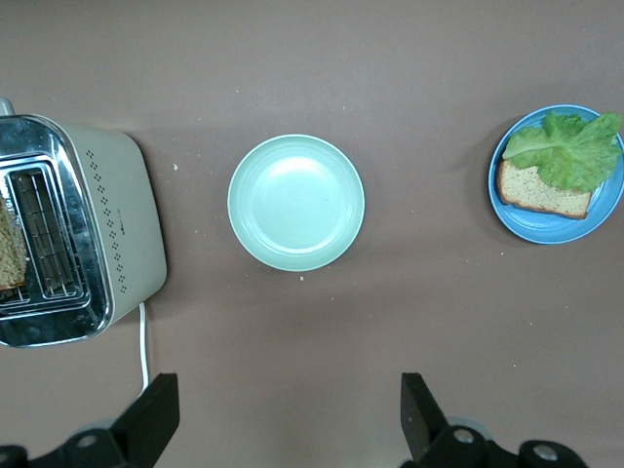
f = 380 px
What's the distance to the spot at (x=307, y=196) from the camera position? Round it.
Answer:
about 56 cm
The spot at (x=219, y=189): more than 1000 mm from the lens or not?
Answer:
no
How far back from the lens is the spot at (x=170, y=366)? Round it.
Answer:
about 62 cm
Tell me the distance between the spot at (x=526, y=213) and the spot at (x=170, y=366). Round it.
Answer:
about 61 cm
